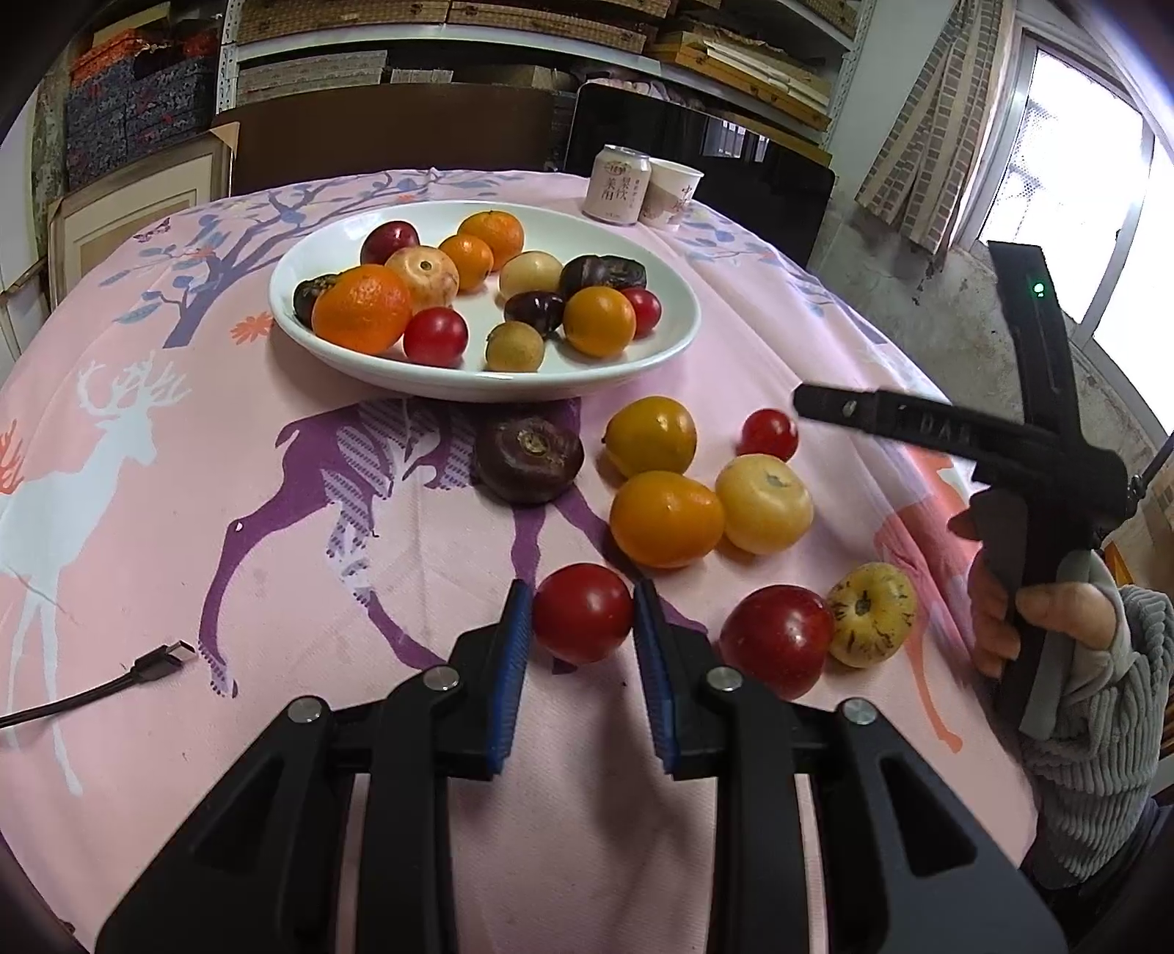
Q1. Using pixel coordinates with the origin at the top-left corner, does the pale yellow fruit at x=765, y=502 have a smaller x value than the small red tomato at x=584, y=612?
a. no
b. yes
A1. a. no

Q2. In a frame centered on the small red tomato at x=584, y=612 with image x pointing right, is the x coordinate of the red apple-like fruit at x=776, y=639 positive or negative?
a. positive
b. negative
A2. a. positive

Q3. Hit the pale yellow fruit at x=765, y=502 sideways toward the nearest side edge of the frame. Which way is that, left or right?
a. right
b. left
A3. a. right

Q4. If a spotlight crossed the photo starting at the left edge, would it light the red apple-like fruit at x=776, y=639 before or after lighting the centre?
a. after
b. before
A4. a. after

